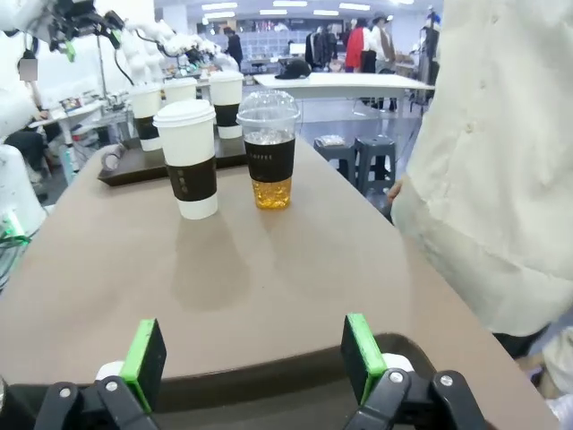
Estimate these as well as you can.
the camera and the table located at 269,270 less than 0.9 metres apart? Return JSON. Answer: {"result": true}
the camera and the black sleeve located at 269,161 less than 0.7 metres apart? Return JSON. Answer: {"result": true}
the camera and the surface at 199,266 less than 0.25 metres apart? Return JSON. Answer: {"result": false}
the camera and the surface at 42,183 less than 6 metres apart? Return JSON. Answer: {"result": true}
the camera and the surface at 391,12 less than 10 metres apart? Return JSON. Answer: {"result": true}
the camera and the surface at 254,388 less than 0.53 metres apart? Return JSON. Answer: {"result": true}
